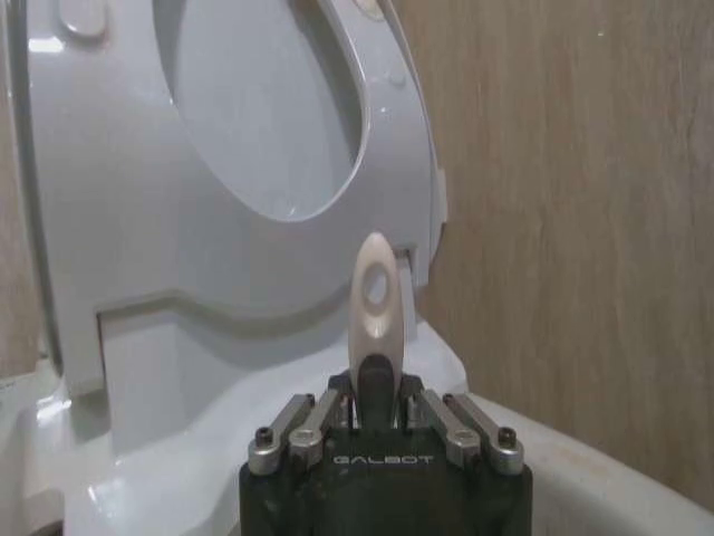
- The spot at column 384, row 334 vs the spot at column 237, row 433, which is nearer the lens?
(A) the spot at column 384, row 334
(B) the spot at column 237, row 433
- (A)
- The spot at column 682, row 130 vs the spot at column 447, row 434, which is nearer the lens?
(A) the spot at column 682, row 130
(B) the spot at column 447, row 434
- (B)
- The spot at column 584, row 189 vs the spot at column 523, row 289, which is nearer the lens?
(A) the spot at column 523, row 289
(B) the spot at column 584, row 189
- (B)
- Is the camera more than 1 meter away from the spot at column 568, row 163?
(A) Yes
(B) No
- (B)
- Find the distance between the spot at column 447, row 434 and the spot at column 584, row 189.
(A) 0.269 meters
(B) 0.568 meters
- (B)
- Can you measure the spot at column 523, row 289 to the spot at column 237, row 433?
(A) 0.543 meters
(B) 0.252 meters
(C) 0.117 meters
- (A)
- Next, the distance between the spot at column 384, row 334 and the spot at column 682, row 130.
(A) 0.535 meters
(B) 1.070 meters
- (A)
